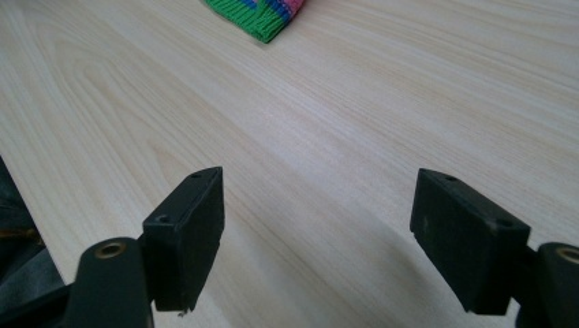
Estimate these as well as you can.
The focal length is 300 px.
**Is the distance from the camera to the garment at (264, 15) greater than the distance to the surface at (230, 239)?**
yes

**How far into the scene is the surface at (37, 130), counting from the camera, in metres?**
0.184 meters

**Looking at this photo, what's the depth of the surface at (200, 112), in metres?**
0.169 meters

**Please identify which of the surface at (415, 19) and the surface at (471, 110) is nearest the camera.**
the surface at (471, 110)

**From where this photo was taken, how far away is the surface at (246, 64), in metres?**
0.183 meters

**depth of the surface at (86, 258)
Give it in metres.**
0.055 meters

